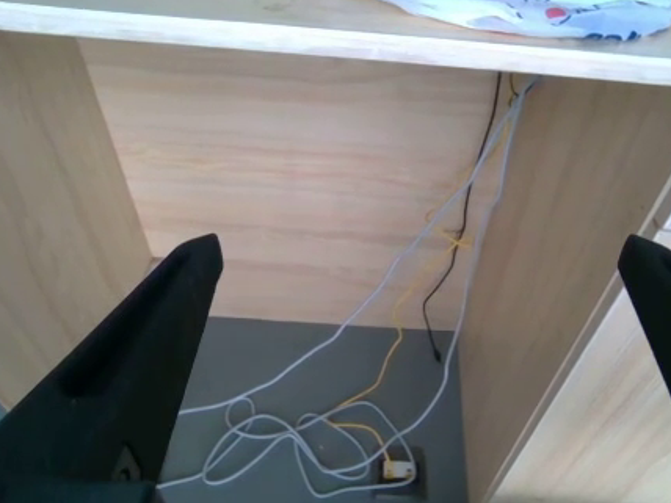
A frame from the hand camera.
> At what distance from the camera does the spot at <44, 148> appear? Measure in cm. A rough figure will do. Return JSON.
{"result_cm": 82}
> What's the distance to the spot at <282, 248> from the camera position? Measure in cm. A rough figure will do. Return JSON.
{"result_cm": 116}
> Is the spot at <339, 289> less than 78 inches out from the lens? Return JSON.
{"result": true}
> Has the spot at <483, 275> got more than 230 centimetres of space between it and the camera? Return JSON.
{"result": false}
